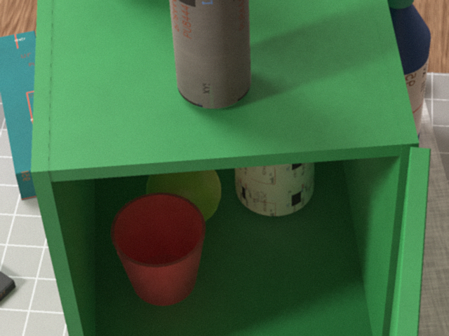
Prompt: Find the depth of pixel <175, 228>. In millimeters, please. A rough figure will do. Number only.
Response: 1168

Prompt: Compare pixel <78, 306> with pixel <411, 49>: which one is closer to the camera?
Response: pixel <78, 306>

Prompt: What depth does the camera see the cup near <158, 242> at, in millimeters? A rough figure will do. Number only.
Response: 1182

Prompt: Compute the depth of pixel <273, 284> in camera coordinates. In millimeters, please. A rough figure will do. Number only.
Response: 1170

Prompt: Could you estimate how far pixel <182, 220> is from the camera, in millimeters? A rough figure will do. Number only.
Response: 1157

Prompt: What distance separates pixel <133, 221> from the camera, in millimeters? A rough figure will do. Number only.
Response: 1152

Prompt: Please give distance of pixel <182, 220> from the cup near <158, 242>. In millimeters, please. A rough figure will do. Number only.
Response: 40

